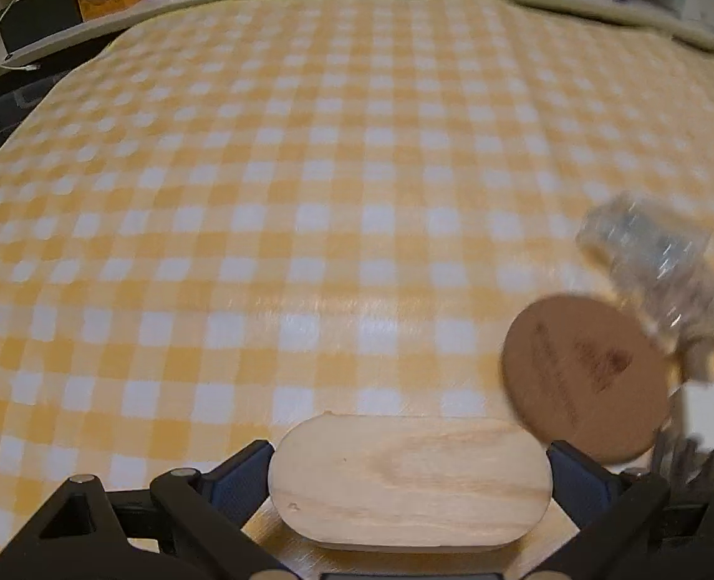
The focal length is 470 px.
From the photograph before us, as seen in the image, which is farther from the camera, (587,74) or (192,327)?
(587,74)

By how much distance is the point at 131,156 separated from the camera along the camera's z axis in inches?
12.54

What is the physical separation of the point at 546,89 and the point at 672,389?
0.288 meters

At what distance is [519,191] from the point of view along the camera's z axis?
0.294 meters

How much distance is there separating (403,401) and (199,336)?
0.110m

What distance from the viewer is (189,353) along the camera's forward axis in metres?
0.225

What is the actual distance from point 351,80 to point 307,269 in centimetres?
20.2

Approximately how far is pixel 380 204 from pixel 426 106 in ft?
0.387

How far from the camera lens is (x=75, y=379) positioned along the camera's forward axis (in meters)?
0.215

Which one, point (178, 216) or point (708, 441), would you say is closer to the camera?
point (708, 441)

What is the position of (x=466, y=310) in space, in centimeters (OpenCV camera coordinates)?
(5.8, 1.0, 24.2)

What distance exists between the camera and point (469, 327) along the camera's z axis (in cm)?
23.6

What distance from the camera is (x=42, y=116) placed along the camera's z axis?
1.229 ft

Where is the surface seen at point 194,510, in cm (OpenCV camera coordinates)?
(-3.3, 4.2, 7.9)

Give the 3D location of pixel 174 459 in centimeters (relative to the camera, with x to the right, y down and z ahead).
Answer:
(-8.6, 7.5, 19.2)

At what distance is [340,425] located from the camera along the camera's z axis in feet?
0.442

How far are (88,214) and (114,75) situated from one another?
22.3 cm

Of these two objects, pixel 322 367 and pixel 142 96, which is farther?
pixel 142 96

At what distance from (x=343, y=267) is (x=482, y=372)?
0.312 feet

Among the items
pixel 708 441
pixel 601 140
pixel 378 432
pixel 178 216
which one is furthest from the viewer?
pixel 601 140

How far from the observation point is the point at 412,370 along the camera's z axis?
22.1 centimetres

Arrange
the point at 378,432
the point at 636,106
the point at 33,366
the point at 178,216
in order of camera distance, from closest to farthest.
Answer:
1. the point at 378,432
2. the point at 33,366
3. the point at 178,216
4. the point at 636,106

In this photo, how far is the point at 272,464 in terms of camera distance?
127mm
